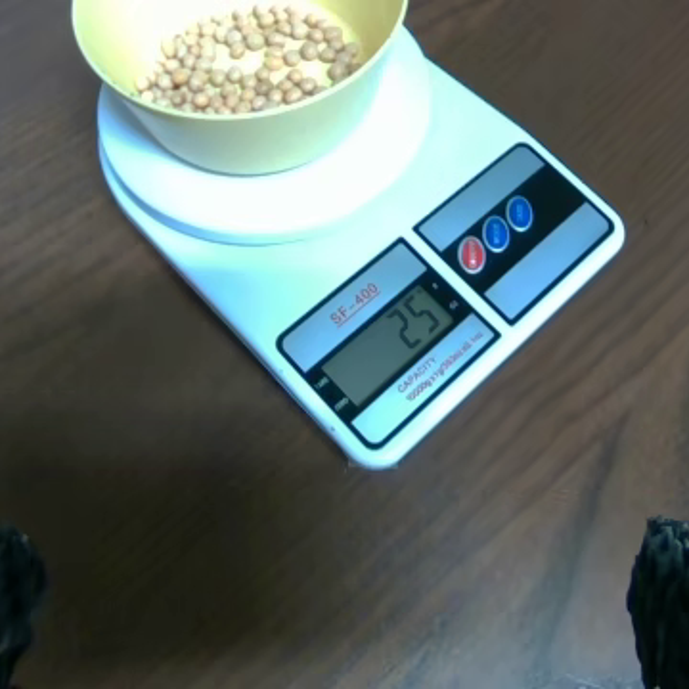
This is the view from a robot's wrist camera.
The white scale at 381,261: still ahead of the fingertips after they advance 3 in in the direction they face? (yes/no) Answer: Yes.
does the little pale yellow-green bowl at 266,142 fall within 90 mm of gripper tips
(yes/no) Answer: No.
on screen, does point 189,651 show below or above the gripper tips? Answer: Below.
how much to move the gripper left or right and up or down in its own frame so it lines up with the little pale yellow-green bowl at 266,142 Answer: Left by 1.0 in, up by 1.6 in.
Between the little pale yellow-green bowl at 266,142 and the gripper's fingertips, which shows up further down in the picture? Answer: The gripper's fingertips.
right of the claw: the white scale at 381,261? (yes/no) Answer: Yes.
